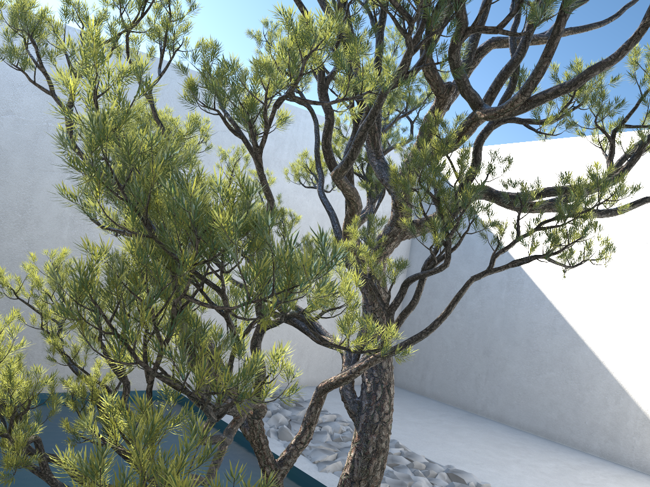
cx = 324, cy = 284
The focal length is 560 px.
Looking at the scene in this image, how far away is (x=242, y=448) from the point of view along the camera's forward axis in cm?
382

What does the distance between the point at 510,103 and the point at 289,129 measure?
4.08 metres

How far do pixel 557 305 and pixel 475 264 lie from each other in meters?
1.00

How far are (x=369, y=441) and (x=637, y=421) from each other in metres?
3.25

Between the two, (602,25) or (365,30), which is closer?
(365,30)

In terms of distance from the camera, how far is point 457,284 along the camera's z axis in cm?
601

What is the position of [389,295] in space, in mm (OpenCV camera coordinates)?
(209, 36, 1819)

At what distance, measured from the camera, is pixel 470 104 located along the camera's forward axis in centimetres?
168

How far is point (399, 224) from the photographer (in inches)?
87.6

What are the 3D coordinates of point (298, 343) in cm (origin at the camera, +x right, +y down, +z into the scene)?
(-28, 61, 573)

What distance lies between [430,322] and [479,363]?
77 centimetres

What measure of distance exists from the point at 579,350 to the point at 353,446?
3.36m

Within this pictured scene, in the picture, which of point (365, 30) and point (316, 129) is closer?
point (365, 30)

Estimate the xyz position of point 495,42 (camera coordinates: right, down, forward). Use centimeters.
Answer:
(62, -89, 206)

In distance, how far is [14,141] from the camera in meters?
4.00

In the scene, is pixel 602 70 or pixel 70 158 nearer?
pixel 70 158

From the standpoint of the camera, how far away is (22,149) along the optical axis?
4038 mm

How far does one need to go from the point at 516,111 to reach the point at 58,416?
3.67 meters

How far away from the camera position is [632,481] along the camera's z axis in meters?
4.15

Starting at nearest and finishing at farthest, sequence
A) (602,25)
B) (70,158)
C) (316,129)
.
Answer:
(70,158), (602,25), (316,129)

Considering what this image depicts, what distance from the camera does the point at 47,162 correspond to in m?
4.14

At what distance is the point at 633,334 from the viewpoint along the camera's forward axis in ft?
15.0

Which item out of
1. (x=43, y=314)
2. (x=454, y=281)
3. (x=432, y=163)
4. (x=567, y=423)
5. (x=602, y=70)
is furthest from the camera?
(x=454, y=281)
